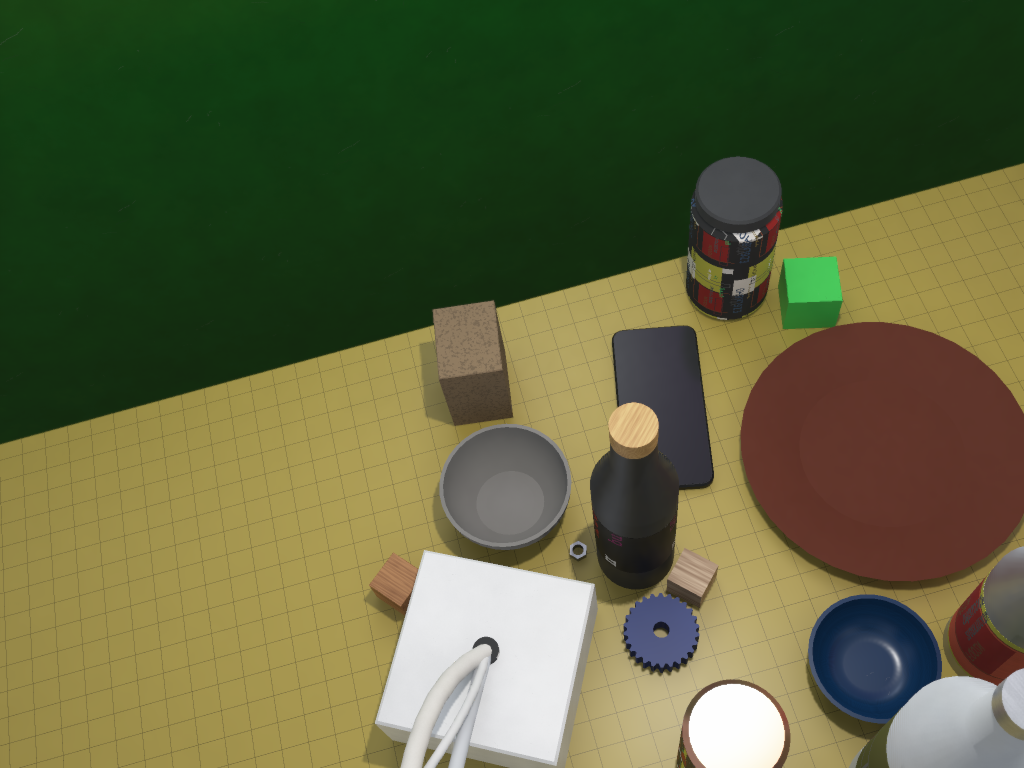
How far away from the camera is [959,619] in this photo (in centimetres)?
77.7

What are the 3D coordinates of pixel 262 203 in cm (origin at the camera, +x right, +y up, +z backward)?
(-26.7, 19.3, -119.7)

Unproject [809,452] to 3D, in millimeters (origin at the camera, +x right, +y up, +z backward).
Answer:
(238, -55, -895)

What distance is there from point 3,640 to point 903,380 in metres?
0.76

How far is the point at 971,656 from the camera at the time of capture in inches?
30.26

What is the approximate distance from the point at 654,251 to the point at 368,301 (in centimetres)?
38.0

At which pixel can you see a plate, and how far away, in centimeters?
[886,451], 88.9 centimeters

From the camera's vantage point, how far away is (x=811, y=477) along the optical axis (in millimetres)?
885

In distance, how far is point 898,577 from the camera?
0.83 meters

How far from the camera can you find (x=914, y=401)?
2.974ft

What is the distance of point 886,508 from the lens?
0.87 m

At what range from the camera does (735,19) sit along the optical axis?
1.14 metres

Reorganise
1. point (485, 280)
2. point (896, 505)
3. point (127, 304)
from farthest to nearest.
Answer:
point (485, 280)
point (127, 304)
point (896, 505)

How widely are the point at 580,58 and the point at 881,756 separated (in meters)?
0.74

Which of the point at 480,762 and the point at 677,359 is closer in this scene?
the point at 480,762

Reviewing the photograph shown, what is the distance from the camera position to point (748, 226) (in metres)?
0.84

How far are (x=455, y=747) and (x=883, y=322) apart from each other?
1.629ft

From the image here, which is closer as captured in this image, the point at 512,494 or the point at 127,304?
the point at 512,494
